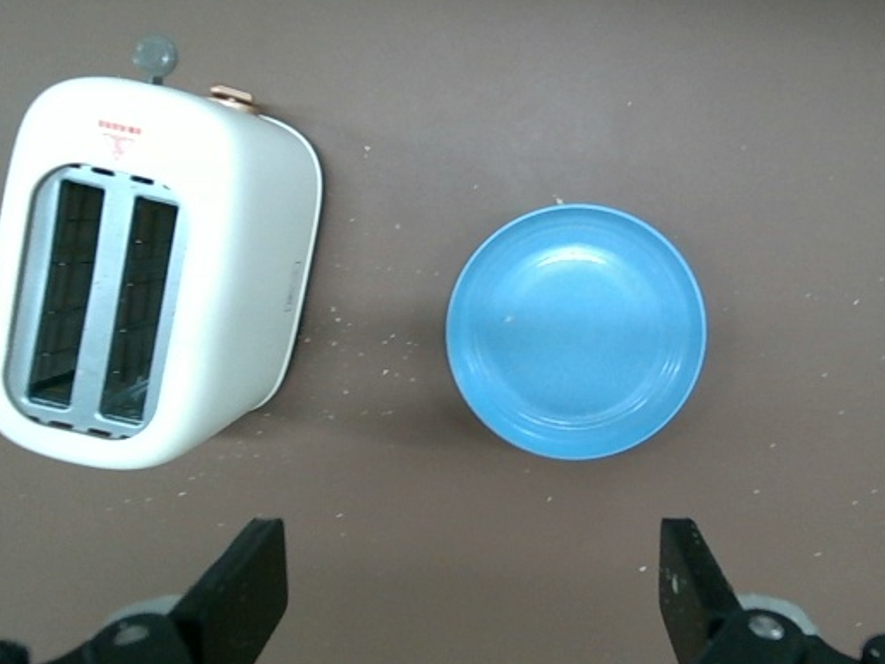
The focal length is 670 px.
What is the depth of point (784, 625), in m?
0.105
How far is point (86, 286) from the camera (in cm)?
39.1
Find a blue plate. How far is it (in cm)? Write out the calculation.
Position in the image: (576, 329)
Edge pixels: (445, 332), (707, 332)
Span in the image = 707 - 445 = 262 px
Real span ≈ 19.8 cm
Distance from the camera = focal length * real span / span in the image = 670 * 19.8 / 262 = 50.6 cm
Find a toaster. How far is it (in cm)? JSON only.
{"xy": [144, 269], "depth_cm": 37.9}
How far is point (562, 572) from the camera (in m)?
0.549
